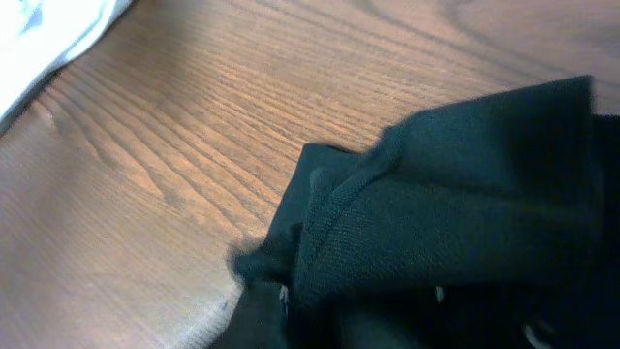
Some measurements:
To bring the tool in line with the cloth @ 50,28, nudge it left.
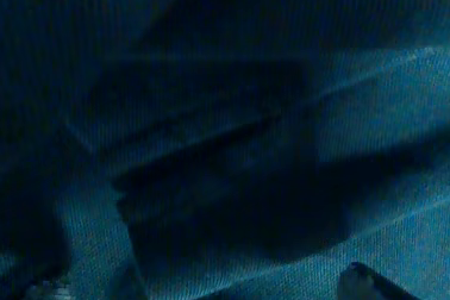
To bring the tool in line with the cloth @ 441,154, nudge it right.
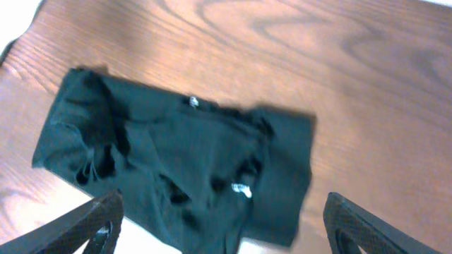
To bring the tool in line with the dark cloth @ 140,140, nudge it left.
